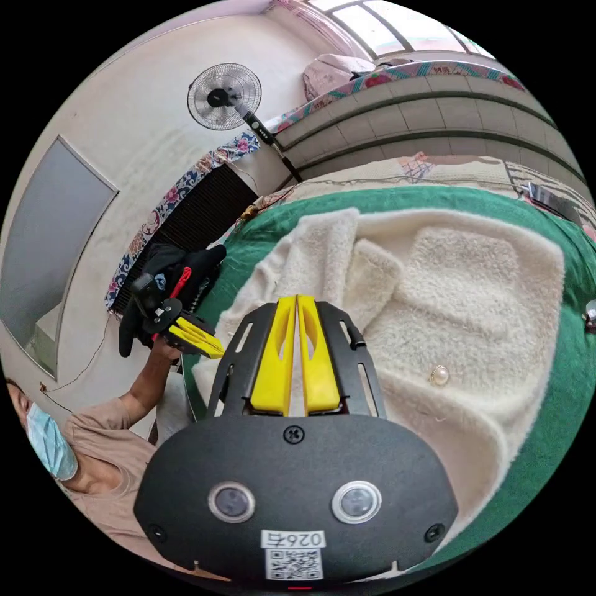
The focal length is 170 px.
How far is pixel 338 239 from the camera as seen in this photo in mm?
301

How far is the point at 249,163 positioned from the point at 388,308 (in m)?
1.49

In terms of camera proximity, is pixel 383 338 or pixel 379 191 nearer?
pixel 383 338

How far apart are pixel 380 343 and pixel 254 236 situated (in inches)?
26.23

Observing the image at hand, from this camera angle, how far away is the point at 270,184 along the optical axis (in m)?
1.26

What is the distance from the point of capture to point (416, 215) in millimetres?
212

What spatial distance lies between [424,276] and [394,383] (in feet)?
0.45

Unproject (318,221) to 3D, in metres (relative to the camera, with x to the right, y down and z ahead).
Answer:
(0.040, -0.164, 0.337)

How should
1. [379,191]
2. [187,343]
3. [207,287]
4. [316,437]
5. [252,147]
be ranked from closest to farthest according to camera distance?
[316,437] < [187,343] < [379,191] < [207,287] < [252,147]

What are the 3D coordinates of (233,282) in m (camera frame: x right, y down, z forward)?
(-0.231, -0.067, 0.586)

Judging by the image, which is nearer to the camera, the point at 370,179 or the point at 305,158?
the point at 370,179

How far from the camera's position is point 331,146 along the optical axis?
0.95 metres

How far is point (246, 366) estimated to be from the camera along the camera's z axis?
0.07m

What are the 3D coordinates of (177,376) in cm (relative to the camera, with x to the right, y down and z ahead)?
(-41.5, 25.7, 47.5)

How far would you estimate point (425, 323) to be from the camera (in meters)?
0.17

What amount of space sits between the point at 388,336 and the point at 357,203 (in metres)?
0.32

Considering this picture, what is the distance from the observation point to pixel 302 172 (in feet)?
4.34

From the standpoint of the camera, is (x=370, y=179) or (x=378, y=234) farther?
(x=370, y=179)

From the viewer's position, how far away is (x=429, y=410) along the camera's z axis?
0.12 meters

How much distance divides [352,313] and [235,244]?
31.59 inches

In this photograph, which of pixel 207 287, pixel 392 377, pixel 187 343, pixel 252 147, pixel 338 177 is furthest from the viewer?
pixel 252 147

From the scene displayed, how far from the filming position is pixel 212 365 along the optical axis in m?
0.35

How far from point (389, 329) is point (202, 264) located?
728 millimetres
